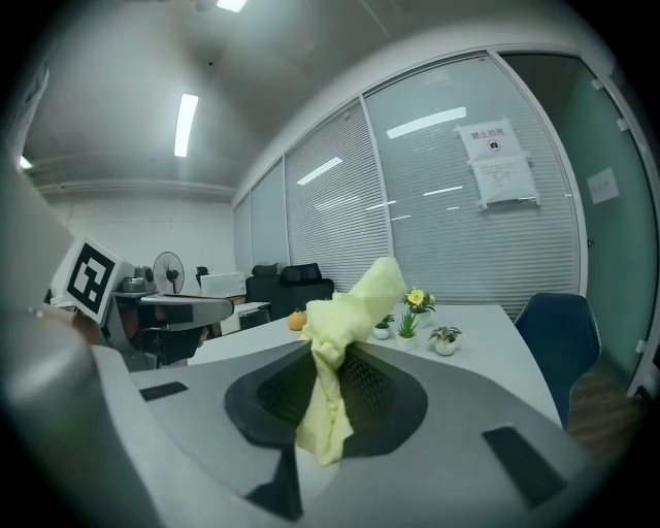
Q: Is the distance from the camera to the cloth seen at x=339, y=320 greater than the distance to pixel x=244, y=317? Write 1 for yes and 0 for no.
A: 0
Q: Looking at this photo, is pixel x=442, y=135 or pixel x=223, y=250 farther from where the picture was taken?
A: pixel x=223, y=250
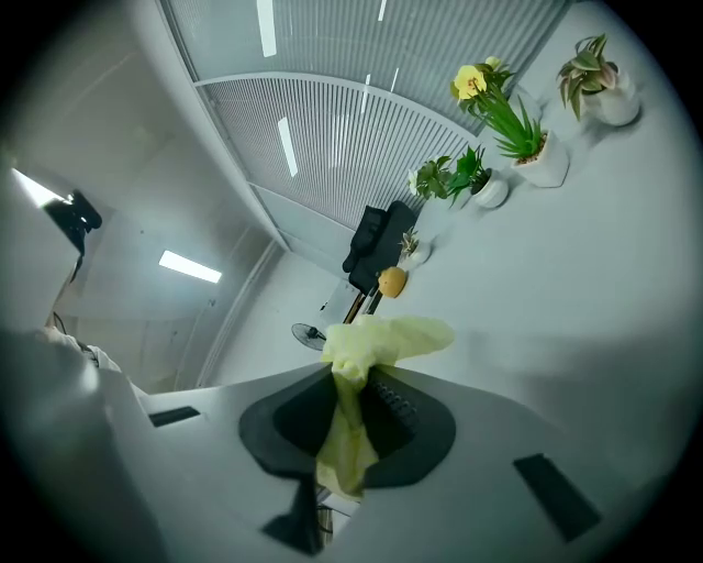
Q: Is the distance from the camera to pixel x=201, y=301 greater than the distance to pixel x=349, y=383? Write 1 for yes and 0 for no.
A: 1
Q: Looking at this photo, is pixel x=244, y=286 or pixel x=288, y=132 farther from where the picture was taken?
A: pixel x=244, y=286
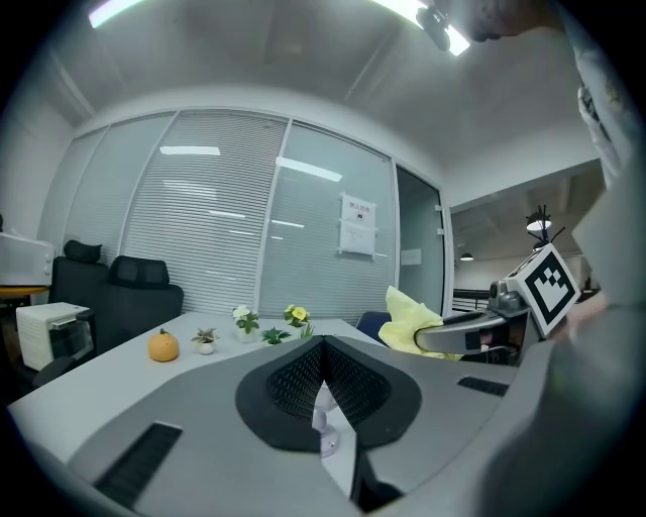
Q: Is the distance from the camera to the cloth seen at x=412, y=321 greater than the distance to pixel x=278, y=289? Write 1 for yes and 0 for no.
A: 0
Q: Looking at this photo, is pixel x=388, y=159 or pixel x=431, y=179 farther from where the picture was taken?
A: pixel x=431, y=179
